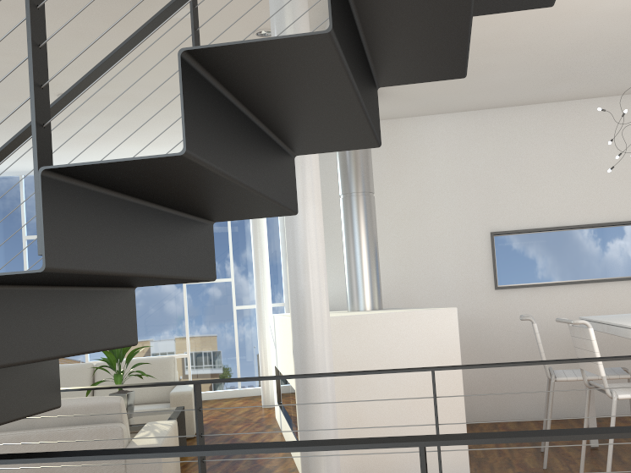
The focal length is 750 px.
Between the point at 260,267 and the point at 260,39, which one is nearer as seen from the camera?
the point at 260,39

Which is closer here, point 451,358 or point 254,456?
point 451,358

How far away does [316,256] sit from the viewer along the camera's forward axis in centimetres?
278

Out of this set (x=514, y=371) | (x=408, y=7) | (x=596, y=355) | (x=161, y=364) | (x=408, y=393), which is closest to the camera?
(x=408, y=7)

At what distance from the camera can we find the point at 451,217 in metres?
5.33

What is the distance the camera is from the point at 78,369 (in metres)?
5.91

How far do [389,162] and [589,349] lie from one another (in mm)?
2601

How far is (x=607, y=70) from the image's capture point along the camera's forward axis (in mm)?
4573

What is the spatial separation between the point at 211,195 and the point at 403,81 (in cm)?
70

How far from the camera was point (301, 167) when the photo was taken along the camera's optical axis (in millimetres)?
2795

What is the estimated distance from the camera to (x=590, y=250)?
524 centimetres

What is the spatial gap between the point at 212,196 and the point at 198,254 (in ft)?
1.21

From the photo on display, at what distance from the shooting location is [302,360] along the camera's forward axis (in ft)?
8.99

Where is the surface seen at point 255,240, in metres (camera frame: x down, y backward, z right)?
(0.04, -6.86, -0.54)

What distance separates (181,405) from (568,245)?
2.99 metres

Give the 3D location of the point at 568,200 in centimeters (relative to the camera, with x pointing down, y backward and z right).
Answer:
(-25, -520, 177)

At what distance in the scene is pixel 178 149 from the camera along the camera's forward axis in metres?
6.95

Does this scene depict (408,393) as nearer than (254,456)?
Yes

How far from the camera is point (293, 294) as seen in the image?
277 centimetres

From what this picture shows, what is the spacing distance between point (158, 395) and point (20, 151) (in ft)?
8.27

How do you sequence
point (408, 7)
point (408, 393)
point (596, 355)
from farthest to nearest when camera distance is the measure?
point (408, 393), point (596, 355), point (408, 7)

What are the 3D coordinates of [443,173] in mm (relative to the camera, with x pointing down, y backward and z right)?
(-453, -5364, 918)

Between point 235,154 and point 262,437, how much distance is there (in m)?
4.03
